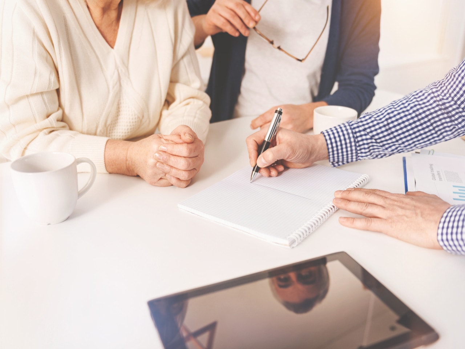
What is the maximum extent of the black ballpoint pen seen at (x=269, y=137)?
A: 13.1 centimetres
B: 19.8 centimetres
A

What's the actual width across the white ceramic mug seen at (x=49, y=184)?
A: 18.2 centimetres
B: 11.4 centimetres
B

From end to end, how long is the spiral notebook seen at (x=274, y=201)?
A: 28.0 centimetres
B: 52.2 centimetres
A

